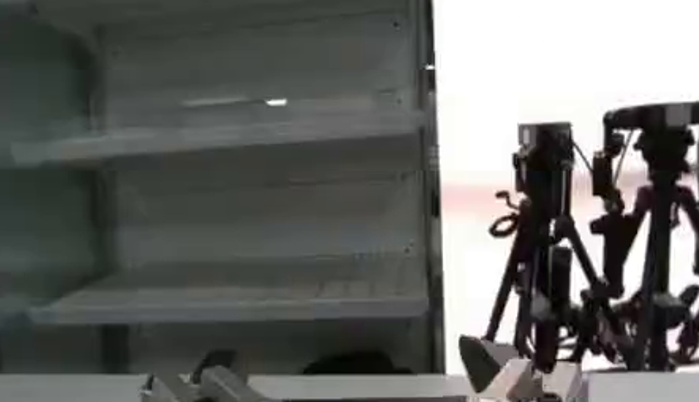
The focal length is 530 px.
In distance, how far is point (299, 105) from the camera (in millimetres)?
1421

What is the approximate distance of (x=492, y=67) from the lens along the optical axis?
4.813 feet

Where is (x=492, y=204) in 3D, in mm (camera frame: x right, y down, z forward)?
(403, 13, 1480)

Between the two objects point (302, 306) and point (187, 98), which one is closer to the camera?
point (302, 306)

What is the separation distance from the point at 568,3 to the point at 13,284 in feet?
5.178

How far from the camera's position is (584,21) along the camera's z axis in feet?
4.893

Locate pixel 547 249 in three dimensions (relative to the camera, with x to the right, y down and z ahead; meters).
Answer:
(0.424, 0.104, 1.113)

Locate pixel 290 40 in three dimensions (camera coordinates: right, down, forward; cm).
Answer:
(-15.7, -42.1, 141.9)

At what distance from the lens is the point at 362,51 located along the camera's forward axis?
1398mm

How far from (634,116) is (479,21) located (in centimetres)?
54.8

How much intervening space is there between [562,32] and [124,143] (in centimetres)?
118.6

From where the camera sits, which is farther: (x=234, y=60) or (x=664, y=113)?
(x=234, y=60)

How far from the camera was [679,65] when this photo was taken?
1.487 meters

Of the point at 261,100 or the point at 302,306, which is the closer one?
the point at 302,306

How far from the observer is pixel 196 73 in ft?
4.786

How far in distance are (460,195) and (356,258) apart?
13.58 inches

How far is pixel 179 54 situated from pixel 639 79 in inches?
50.52

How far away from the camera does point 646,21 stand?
1482 millimetres

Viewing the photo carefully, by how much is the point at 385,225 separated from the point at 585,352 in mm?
571

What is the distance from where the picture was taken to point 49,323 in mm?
1153

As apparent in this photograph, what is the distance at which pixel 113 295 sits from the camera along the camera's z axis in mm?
1236
